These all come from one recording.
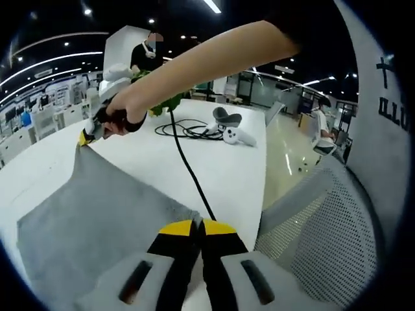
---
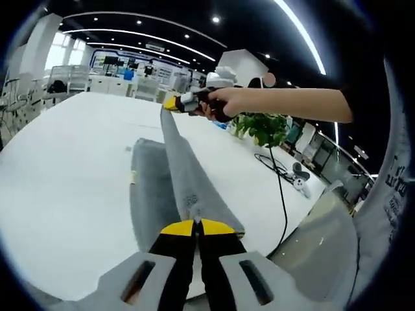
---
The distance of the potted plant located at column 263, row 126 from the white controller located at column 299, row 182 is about 40.4 centimeters.
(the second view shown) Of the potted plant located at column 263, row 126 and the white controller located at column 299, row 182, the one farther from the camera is the potted plant.
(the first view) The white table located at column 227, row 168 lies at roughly 37.5 centimeters from the camera.
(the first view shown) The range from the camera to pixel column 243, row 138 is 51.7 centimeters.
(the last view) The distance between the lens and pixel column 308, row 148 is 488.6 centimeters.
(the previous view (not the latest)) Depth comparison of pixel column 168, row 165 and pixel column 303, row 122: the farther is pixel column 303, row 122.
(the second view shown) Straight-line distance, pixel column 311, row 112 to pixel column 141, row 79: 294.6 centimeters.
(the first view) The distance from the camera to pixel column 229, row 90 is 565.1 centimeters.
